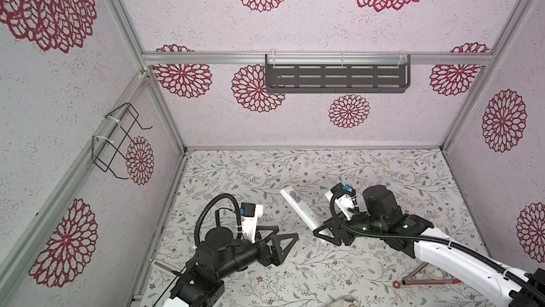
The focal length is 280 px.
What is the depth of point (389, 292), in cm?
84.8
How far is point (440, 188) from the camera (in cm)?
110.1
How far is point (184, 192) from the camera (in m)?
1.08
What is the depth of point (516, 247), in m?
0.88
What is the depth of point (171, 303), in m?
0.52
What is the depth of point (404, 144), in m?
1.28
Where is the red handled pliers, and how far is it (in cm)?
(409, 280), 85.5 cm
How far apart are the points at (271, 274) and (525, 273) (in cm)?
64.9
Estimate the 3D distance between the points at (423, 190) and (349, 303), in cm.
54.5
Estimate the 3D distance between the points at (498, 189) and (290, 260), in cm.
75.6
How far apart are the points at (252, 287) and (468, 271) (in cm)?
60.4
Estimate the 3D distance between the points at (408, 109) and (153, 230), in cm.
109.9
